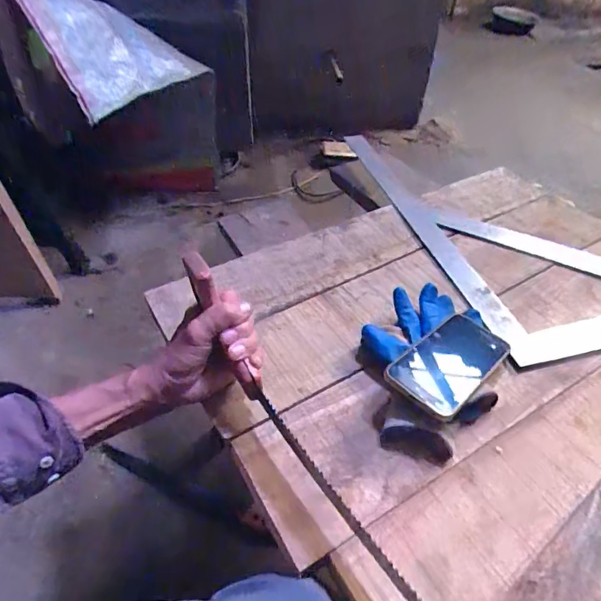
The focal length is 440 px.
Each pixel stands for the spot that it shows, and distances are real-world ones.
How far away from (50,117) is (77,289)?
0.45 metres

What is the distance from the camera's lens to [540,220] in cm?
71.6

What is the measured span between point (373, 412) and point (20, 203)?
3.817 feet

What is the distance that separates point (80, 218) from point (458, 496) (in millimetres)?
1234

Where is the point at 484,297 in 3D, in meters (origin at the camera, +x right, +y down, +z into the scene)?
(0.241, -0.004, 0.574)

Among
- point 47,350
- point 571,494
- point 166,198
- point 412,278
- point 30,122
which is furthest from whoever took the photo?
point 166,198

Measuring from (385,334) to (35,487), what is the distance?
0.37 m

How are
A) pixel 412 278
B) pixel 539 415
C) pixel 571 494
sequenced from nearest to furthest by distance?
1. pixel 571 494
2. pixel 539 415
3. pixel 412 278

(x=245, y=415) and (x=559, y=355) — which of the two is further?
(x=559, y=355)

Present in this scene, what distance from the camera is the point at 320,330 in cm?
53.8

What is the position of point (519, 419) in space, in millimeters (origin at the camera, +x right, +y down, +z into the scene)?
(227, 123, 457)

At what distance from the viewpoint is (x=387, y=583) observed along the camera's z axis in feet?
1.14

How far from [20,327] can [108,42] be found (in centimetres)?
77.7

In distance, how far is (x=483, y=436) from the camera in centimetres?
44.0

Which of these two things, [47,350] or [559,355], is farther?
[47,350]

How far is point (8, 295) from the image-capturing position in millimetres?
1211

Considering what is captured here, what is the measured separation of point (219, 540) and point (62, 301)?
0.77 meters

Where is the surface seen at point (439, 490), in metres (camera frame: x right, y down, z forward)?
(0.127, 0.174, 0.403)

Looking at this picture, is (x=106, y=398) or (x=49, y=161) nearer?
(x=106, y=398)

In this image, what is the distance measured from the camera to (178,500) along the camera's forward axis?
3.056 feet

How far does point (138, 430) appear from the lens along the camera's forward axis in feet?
3.09

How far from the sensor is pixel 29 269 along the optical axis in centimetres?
117.2

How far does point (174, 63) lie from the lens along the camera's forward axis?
116.0 cm
